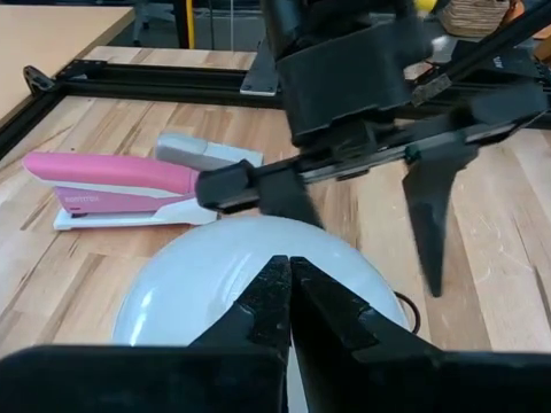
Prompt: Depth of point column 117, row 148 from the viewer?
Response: about 43.2 centimeters

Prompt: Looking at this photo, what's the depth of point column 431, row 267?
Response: about 20.4 centimeters

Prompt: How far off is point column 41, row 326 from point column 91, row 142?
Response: about 24.0 centimeters

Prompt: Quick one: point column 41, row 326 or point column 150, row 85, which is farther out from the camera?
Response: point column 150, row 85

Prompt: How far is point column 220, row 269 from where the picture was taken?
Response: about 12.2 centimeters

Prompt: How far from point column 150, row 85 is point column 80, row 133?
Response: about 11.8 centimeters

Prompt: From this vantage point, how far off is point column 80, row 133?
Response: about 45.1 centimeters

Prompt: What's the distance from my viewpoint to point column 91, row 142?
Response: about 43.9 centimeters

